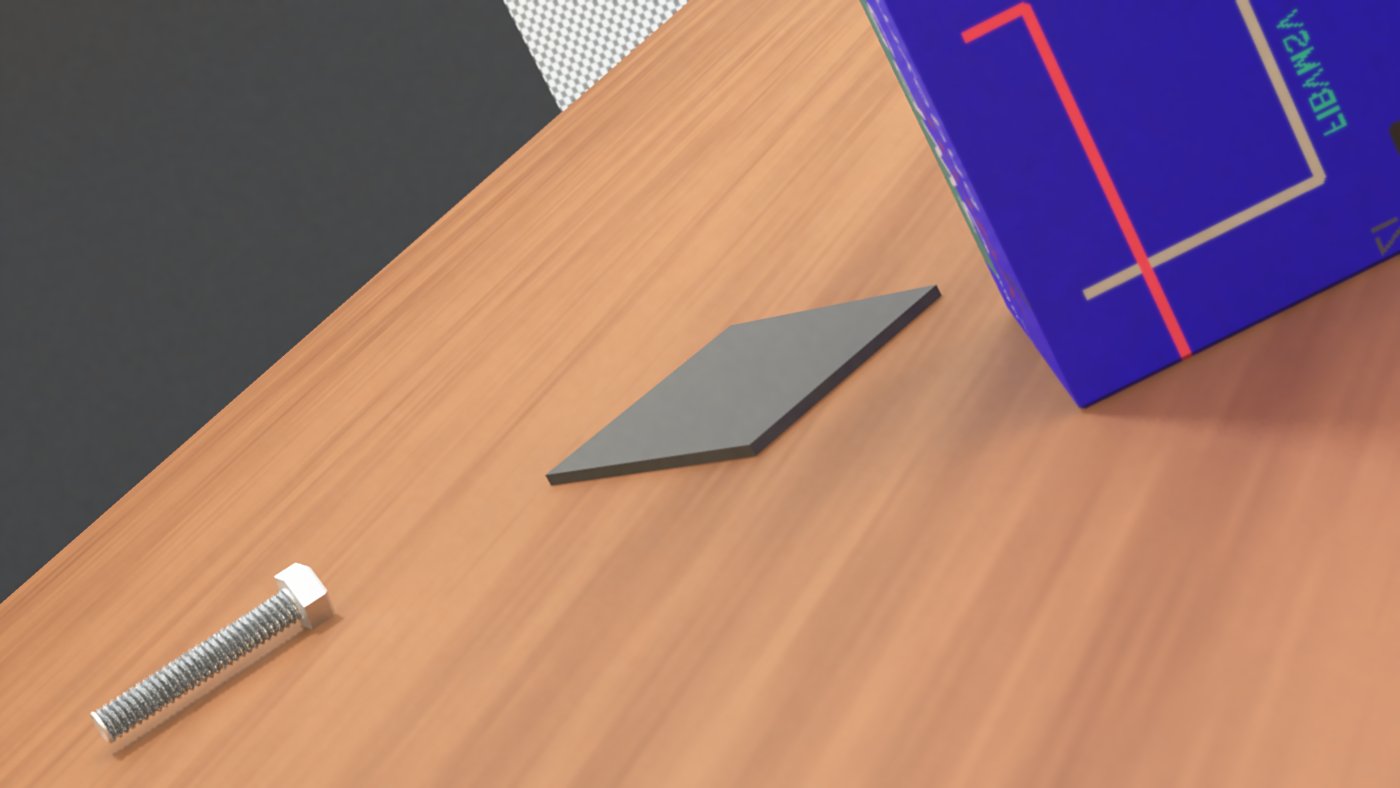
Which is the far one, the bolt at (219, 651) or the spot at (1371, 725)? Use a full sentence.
Between the bolt at (219, 651) and the spot at (1371, 725), the object deeper in the scene is the bolt at (219, 651).

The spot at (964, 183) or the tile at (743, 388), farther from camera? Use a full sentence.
Between the spot at (964, 183) and the tile at (743, 388), the one lying at greater depth is the tile at (743, 388).

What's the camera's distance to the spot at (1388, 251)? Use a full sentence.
The distance between the lens and the spot at (1388, 251) is 359 mm.

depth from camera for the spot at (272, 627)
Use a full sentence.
The spot at (272, 627) is at a depth of 436 mm.

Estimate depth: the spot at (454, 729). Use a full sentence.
The spot at (454, 729) appears at a camera distance of 366 mm.

